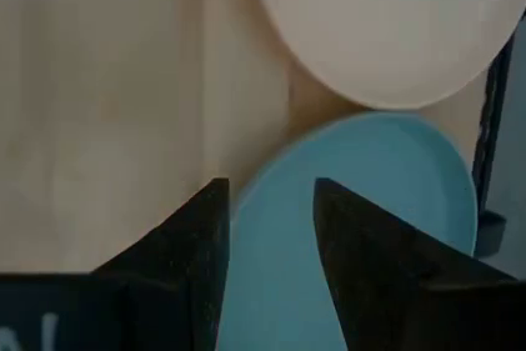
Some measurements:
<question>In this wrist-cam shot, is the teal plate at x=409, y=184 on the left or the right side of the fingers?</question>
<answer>It's right for the teal plate at x=409, y=184.</answer>
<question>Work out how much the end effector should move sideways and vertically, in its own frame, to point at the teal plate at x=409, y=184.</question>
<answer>Go 3.7 inches right and 2.5 inches down.</answer>
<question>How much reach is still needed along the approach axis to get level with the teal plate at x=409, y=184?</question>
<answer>The teal plate at x=409, y=184 is 5.1 inches ahead.</answer>
